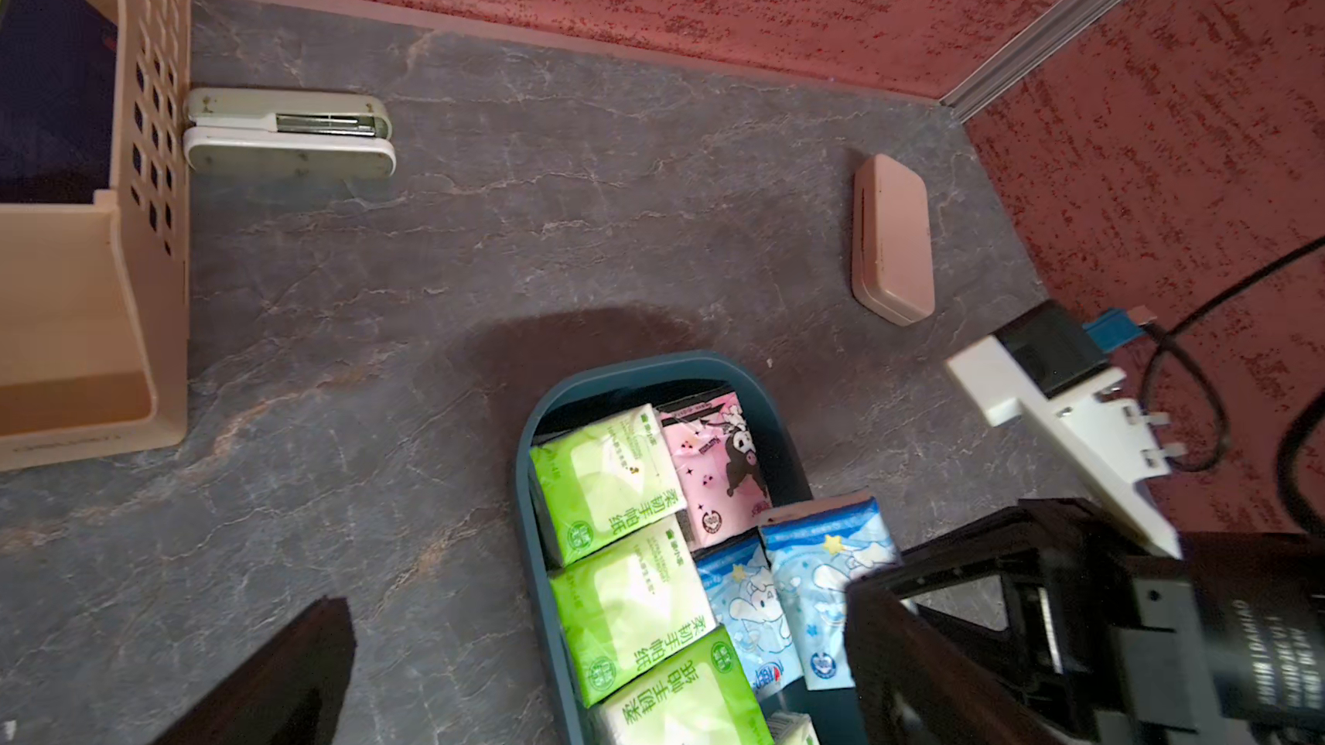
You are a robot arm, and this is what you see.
the pink cartoon packet at <707, 433> width (real)	5 centimetres
camera-nearest of the pink cartoon packet at <707, 433> and the green-and-white packet at <630, 594>	The green-and-white packet
Distance (the pink cartoon packet at <707, 433>, the green-and-white packet at <630, 594>)	9 centimetres
